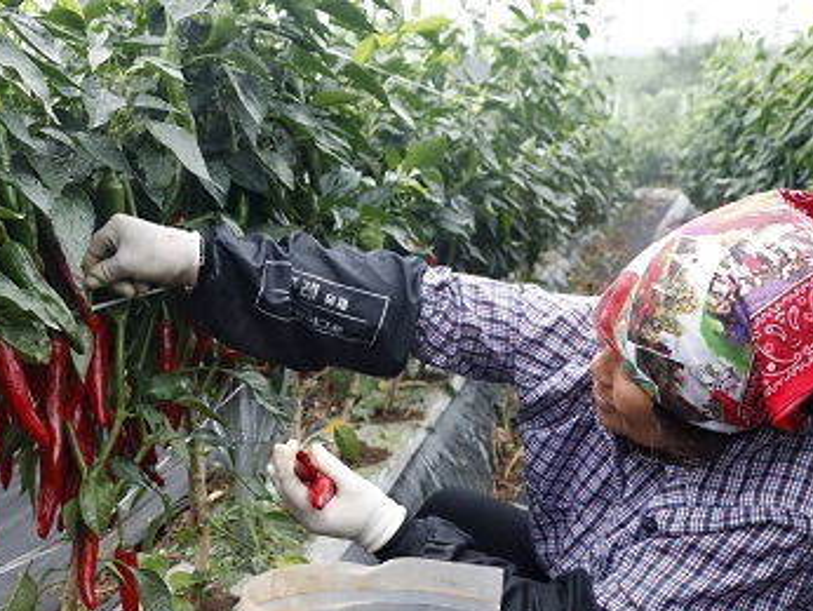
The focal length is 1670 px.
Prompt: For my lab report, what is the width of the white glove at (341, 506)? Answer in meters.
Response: Something like 0.080m.

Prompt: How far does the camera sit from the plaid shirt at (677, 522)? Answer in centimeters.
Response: Close to 171.5cm.

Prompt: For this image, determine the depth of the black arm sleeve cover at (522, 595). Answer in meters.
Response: The camera is 1.756m from the black arm sleeve cover at (522, 595).

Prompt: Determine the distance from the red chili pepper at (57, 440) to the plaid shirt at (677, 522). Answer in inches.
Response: Estimated: 25.1in.

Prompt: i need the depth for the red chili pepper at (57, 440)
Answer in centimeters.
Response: 161.2cm.

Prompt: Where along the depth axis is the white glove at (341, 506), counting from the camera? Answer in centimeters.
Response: Maybe 183.3cm.

